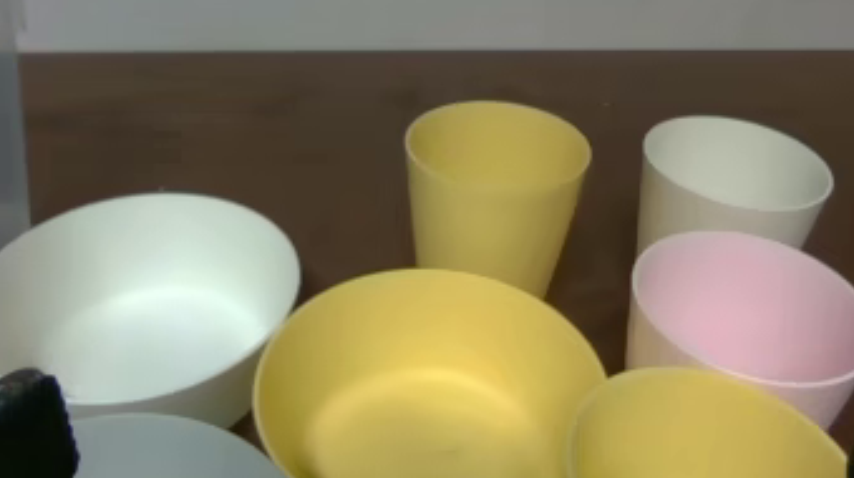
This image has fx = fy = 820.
How far should I advance the hand so its fingertips are level with the white bowl near (134, 300)?
Answer:
22.4 centimetres
How far should I advance the hand so its fingertips are level with the yellow bowl near (424, 378)?
Answer:
19.2 centimetres
How far should I advance the hand so its fingertips are level with the pink cup near (749, 313)?
Answer:
18.2 centimetres
Looking at this frame, should the TCP go left to align with the white bowl near (134, 300)?
Answer:
yes
